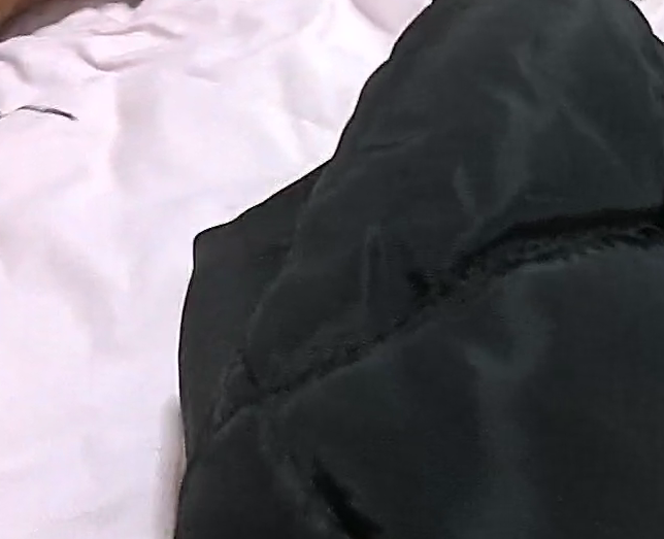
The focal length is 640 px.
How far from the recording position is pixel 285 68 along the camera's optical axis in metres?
0.375

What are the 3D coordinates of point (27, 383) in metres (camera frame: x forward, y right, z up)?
(0.235, -0.125, -0.037)

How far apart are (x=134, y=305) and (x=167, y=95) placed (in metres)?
0.155

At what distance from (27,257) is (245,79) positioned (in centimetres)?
16.2

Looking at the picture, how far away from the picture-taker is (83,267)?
10.92 inches

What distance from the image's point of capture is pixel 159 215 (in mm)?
300

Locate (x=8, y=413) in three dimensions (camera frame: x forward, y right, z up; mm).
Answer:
(226, -130, -46)

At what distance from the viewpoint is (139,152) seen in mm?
331

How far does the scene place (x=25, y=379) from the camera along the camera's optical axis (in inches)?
9.29

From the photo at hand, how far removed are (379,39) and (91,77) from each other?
0.183m

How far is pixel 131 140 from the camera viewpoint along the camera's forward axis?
338 millimetres

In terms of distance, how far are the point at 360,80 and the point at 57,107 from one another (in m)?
0.182

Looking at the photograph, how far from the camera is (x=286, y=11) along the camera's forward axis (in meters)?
0.422

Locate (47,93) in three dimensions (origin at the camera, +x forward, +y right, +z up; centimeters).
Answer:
(37.0, -18.3, 12.3)

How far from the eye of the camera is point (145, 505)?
0.674 ft

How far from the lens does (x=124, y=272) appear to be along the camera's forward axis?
0.910ft
